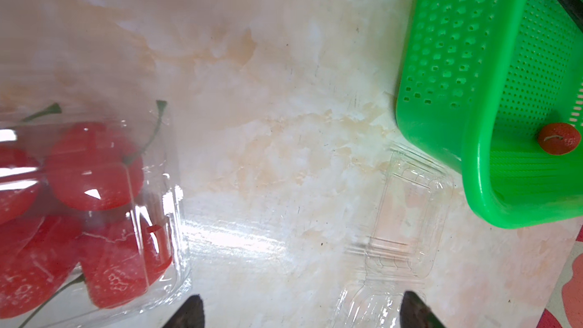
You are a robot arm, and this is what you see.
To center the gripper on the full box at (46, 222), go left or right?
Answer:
left
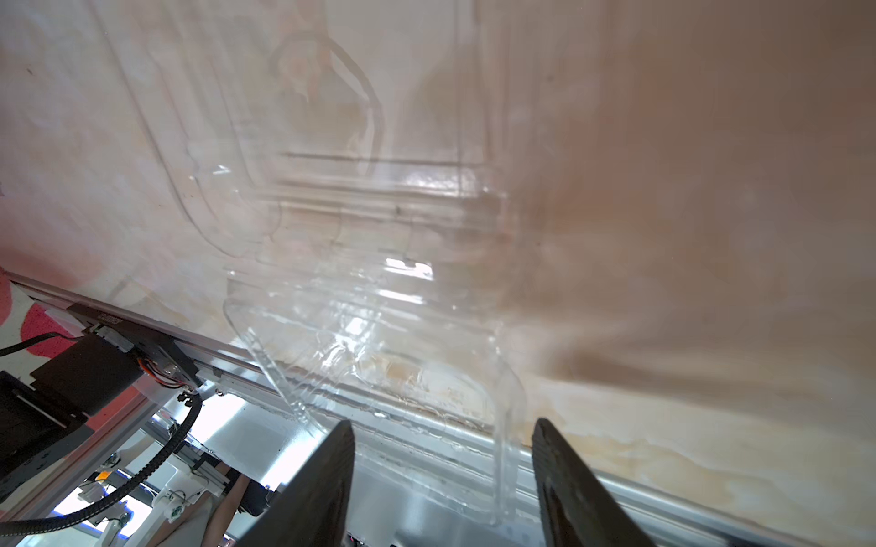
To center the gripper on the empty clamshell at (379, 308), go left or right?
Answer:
left
